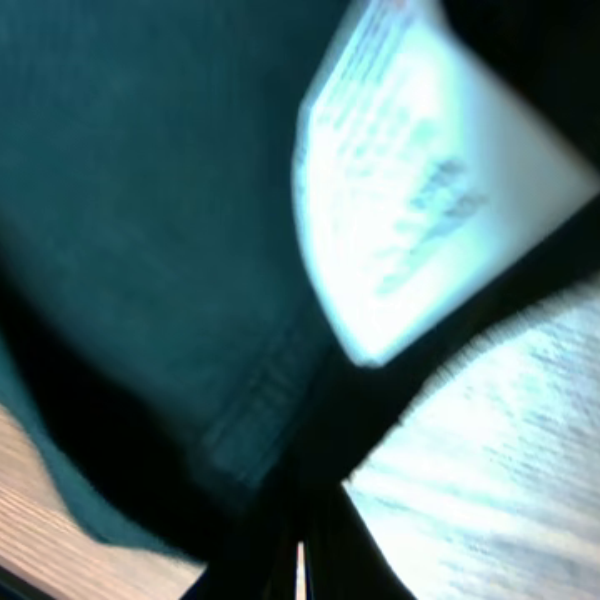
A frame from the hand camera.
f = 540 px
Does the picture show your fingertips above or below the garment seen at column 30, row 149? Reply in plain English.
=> In the picture, the fingertips are below the garment seen at column 30, row 149.
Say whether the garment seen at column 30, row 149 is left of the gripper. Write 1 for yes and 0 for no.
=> 1
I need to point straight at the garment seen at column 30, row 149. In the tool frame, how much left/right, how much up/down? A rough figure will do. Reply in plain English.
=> The alignment correction needed for the garment seen at column 30, row 149 in the gripper's frame is 7 cm to the left and 5 cm up.
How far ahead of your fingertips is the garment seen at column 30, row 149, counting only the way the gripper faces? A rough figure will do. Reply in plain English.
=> The forward distance from the fingertips along the gripper's axis to the garment seen at column 30, row 149 is 7 cm.
